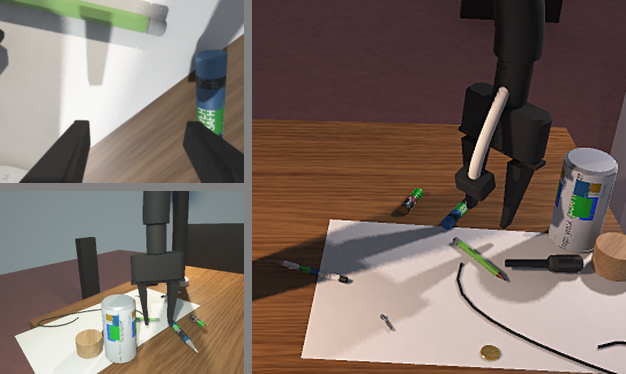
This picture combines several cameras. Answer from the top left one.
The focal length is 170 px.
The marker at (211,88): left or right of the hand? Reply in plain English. Confirmed: right.
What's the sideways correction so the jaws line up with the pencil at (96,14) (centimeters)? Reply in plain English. For the pencil at (96,14): 1.9 centimetres to the left.
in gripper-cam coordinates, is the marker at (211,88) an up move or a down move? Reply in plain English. Up, in the camera frame.
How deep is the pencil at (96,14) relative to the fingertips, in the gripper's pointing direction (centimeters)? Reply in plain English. That'd be 1.6 centimetres.
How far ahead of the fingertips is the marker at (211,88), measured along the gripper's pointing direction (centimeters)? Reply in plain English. The marker at (211,88): 1.2 centimetres.
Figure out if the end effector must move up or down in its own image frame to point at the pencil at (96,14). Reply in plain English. In the picture, up.
